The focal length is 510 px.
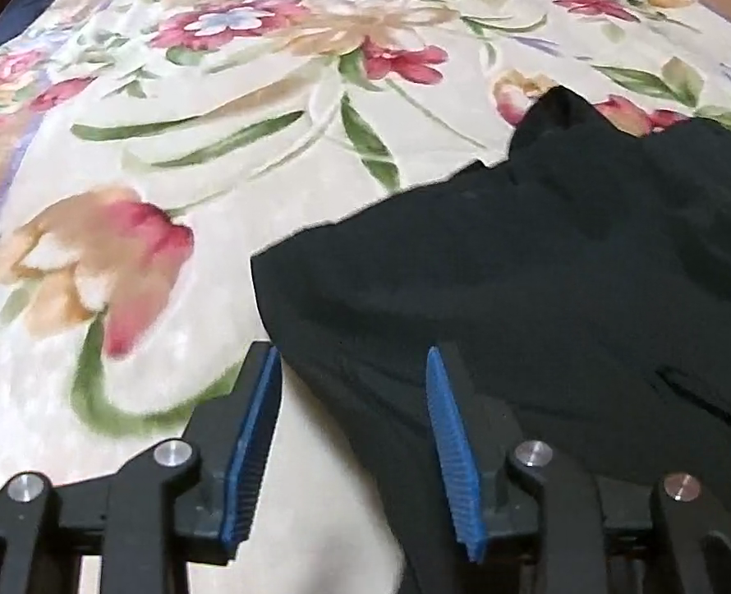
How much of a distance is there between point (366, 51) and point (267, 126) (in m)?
0.170

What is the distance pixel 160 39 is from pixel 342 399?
0.537m

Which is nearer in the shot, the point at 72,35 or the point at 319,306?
the point at 319,306

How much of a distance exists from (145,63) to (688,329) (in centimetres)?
54.7

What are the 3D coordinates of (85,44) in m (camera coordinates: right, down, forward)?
(-0.383, -0.329, 0.543)

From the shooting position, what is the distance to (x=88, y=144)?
368 millimetres

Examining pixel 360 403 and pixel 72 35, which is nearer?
pixel 360 403

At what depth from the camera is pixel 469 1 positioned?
58.2 cm

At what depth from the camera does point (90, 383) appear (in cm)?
22.7

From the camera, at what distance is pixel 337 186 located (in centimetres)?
32.7

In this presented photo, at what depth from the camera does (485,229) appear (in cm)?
24.0

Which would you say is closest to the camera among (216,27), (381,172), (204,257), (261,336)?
(261,336)

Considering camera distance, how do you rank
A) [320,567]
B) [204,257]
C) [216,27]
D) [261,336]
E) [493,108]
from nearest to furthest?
1. [320,567]
2. [261,336]
3. [204,257]
4. [493,108]
5. [216,27]

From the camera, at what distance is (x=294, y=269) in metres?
0.237

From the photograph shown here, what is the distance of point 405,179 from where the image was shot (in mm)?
334

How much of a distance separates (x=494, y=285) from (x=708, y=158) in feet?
0.635

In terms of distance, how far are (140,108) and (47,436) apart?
0.317 metres

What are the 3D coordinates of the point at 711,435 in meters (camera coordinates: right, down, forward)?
(0.135, 0.059, 0.160)

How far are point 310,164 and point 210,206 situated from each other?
7.7 cm

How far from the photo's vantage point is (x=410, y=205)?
0.252m

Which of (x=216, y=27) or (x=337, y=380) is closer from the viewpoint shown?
(x=337, y=380)

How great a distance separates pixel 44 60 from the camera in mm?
520

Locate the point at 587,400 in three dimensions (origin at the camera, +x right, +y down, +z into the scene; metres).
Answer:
(0.085, 0.042, 0.179)
